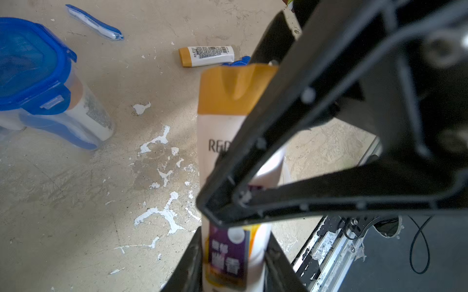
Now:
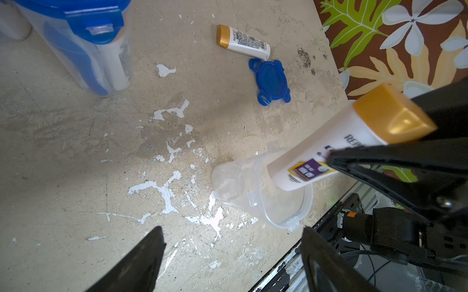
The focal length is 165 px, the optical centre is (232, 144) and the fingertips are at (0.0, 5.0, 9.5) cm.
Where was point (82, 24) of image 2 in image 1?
[36, 106]
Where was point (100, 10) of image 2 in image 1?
[44, 90]
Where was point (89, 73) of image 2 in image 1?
[72, 136]
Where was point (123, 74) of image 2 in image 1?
[101, 126]
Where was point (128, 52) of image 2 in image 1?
[95, 108]
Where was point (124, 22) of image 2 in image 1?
[70, 89]
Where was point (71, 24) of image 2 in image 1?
[27, 109]
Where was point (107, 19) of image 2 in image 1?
[54, 93]
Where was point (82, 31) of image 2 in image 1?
[39, 110]
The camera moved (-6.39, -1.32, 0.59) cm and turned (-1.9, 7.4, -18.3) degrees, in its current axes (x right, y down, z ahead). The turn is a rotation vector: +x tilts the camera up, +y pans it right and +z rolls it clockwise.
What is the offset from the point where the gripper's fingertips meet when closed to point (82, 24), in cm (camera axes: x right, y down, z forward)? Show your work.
Same point in image 1: (36, 106)
Lens distortion: small
Without the rotation = (36, 106) rotated by (1.9, -7.4, 18.3) degrees = (1, 17)
Disparity in x = 1 − 82 = -81 px
Pixels from centre = 1 − 232 = -231 px
Depth = (focal length × move right − pixels from centre × move ahead) ÷ disparity = (165 × (-6.39) − (-231) × 0.59) ÷ (-81) = (-1054.35 − (-136.29)) ÷ (-81) = -918.06 ÷ (-81) = 11.3 cm
Right of the camera ≈ -10.4 cm
Down from the camera ≈ -7.7 cm
Offset = (right, down, depth) − fingertips = (-10.4, -7.7, 11.3) − (0.0, 5.0, 9.5) = (-10.4, -12.7, 1.8) cm
Would closing now pinch that exact spot? no
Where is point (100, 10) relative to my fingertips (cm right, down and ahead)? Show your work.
Same point in image 1: (44, 90)
Lens distortion: small
Without the rotation = (44, 90) rotated by (1.9, -7.4, 18.3) degrees = (17, 3)
Disparity in x = 17 − 100 = -83 px
Pixels from centre = 17 − 232 = -215 px
Depth = (focal length × move right − pixels from centre × move ahead) ÷ disparity = (165 × (-6.39) − (-215) × 0.59) ÷ (-83) = (-1054.35 − (-126.85)) ÷ (-83) = -927.5 ÷ (-83) = 11.2 cm
Right of the camera ≈ -9.0 cm
Down from the camera ≈ -8.6 cm
Offset = (right, down, depth) − fingertips = (-9.0, -8.6, 11.2) − (0.0, 5.0, 9.5) = (-9.0, -13.6, 1.7) cm
Would closing now pinch that exact spot? no
